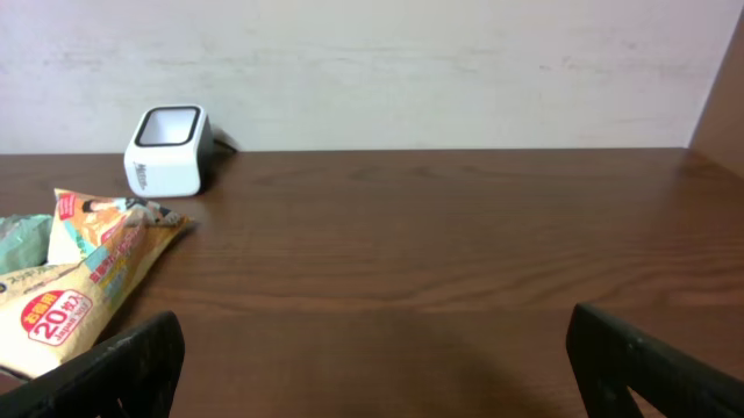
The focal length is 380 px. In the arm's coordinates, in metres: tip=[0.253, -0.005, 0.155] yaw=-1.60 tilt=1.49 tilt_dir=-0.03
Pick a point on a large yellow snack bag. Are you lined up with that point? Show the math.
Large yellow snack bag: at (117, 231)
Going straight down, the gripper lands: below the picture
Offset right in the picture ≈ -0.223 m
Offset up in the picture ≈ 0.208 m
Picture right, in the arm's axes = (cos(yaw), sin(yaw)) = (cos(-1.60), sin(-1.60)) = (-0.029, -1.000)
Picture up, in the arm's axes = (-sin(yaw), cos(yaw)) = (1.000, -0.029)
Move = offset right × picture right + offset up × picture up = -0.223 × (-0.029, -1.000) + 0.208 × (1.000, -0.029) = (0.214, 0.217) m
Target = tip + move = (0.253, -0.005) + (0.214, 0.217) = (0.467, 0.212) m
Length of the move = √(0.214² + 0.217²) = 0.305 m
Lined up (within 0.02 m)? 0.305 ≥ 0.02, so no
